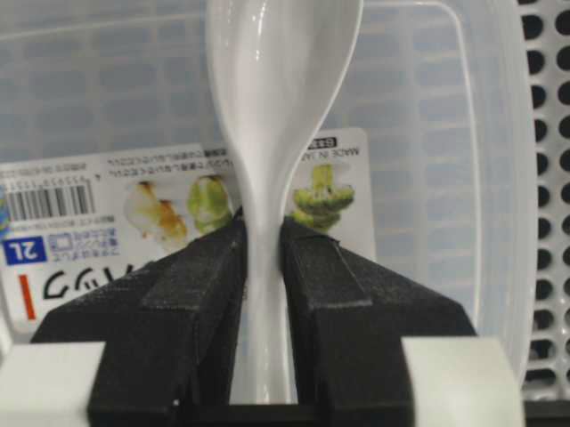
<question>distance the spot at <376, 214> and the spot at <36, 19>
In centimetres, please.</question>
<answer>about 11.4 centimetres</answer>
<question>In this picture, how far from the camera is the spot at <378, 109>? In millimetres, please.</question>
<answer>about 166 millimetres</answer>
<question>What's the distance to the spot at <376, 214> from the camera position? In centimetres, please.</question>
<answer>about 17.2 centimetres</answer>
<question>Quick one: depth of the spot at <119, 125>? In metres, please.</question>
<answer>about 0.166 metres</answer>
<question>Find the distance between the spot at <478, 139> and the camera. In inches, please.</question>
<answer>about 6.7 inches</answer>
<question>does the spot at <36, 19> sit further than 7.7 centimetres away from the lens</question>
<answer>yep</answer>
